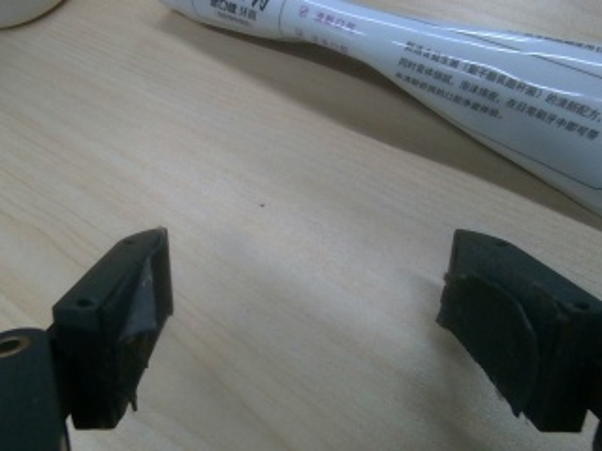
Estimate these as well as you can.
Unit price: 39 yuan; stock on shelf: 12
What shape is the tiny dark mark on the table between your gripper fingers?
It looks like a small dot.
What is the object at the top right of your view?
It is a tube of toothpaste with Chinese text printed on it.
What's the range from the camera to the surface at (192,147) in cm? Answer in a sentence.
It's roughly 14.7 centimetres from the lens.
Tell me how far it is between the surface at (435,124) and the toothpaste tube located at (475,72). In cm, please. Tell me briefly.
Best guess: 2.9 centimetres.
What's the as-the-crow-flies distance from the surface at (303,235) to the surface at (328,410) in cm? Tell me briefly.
Somewhere around 5.1 centimetres.
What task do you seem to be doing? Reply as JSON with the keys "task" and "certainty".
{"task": "possibly reaching for something on the table with the gripper open", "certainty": "low"}
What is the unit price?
39 yuan
